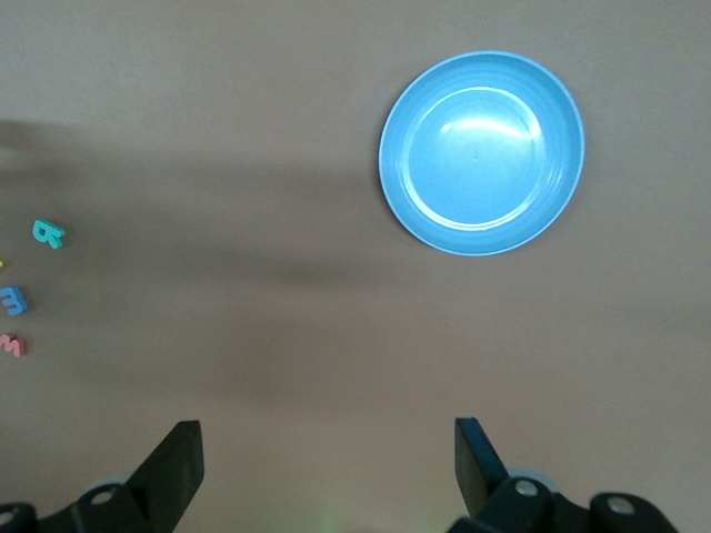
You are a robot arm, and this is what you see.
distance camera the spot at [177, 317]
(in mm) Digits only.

541

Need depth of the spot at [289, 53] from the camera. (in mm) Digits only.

436

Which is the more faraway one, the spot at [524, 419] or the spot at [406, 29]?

spot at [524, 419]

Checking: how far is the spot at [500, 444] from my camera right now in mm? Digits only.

542

